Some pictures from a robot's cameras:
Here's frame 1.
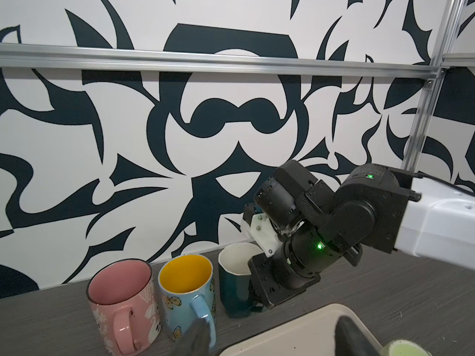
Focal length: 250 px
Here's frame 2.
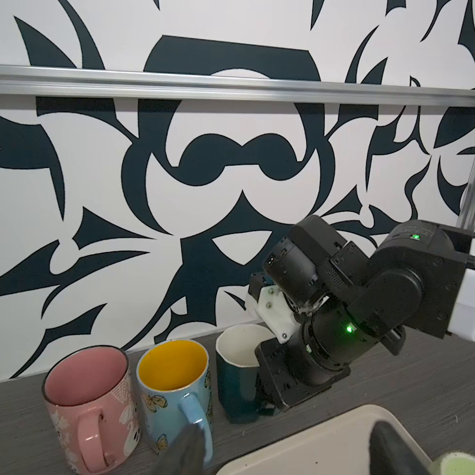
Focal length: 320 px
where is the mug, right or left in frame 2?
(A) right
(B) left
B

